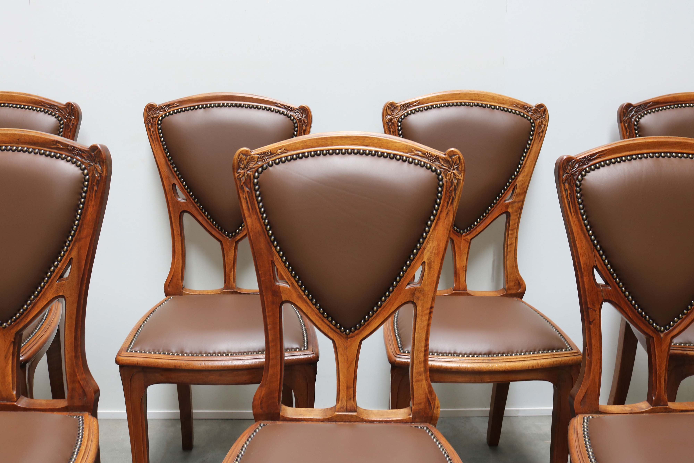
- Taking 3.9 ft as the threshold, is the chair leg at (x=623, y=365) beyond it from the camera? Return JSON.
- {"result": true}
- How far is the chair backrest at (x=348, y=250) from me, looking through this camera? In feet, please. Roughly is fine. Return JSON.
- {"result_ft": 4}
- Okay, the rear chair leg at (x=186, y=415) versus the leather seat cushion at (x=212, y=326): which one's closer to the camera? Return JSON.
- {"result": "leather seat cushion"}
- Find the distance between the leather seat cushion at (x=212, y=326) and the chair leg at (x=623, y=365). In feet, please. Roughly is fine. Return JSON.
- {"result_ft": 3}
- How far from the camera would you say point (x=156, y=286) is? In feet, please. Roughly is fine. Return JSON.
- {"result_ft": 6}
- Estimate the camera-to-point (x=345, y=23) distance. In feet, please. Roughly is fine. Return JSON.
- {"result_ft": 6}
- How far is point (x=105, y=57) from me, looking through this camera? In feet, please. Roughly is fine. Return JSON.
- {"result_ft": 6}
